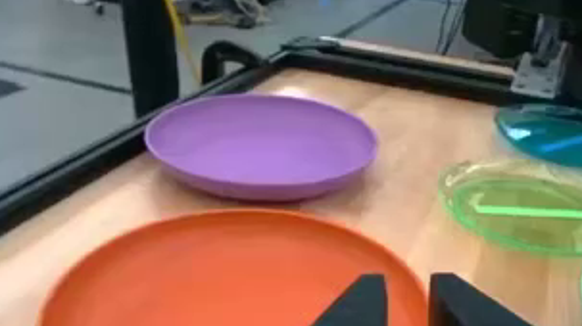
The difference in camera distance, pixel x=68, y=87 minus pixel x=490, y=248, is 283.6 cm.
From where the picture was taken, pixel x=193, y=261 is about 39.1 cm away.
Between pixel x=498, y=100 and pixel x=237, y=225, the lens is nearest to pixel x=237, y=225.
The depth of pixel x=473, y=263 is 41.9 cm.
Pixel x=237, y=225 lies at a distance from pixel x=100, y=129 of about 252.3 cm.
